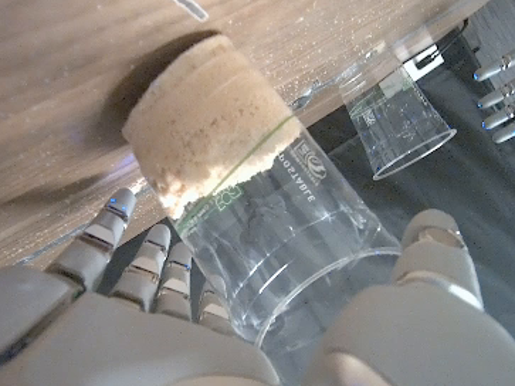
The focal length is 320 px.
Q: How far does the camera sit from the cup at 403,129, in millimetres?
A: Approximately 361 millimetres.
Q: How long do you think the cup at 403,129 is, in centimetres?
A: It comes to about 12.8 centimetres.
